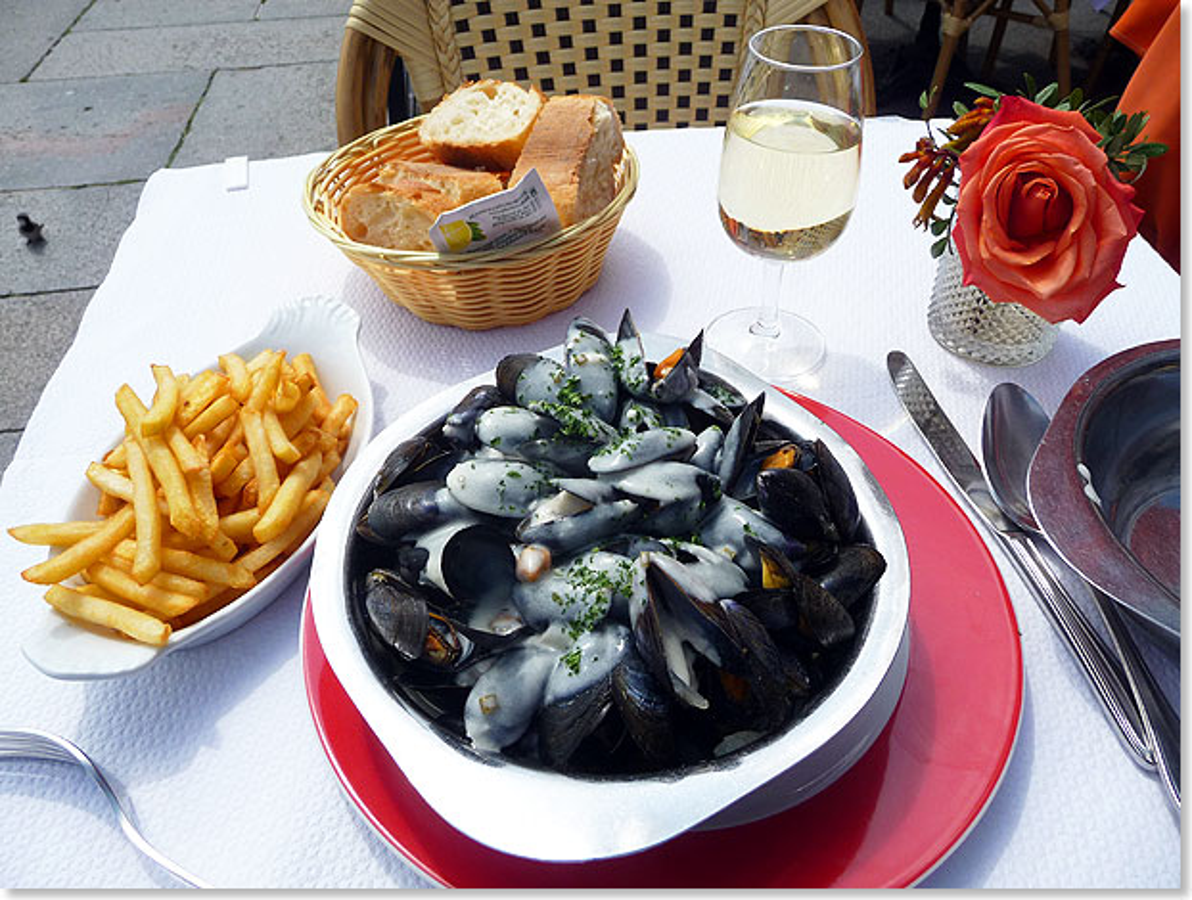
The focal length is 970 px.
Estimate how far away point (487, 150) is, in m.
0.60
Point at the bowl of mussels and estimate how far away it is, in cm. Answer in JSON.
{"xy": [616, 600], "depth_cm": 32.9}
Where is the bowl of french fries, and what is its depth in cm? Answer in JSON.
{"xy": [200, 498], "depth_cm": 40.2}
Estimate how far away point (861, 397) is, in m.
0.50
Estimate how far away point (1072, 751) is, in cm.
35.5
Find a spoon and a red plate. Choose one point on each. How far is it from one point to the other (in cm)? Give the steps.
Spoon: at (1008, 495), depth: about 42.2 cm
Red plate: at (830, 824), depth: about 32.4 cm
Gap in the image plane: about 14.6 cm
Depth gap = 42.2 - 32.4 = 9.8 cm
Total distance = sqrt(gap in the image plane^2 + depth gap^2) = sqrt(14.6^2 + 9.8^2) = 17.6 cm
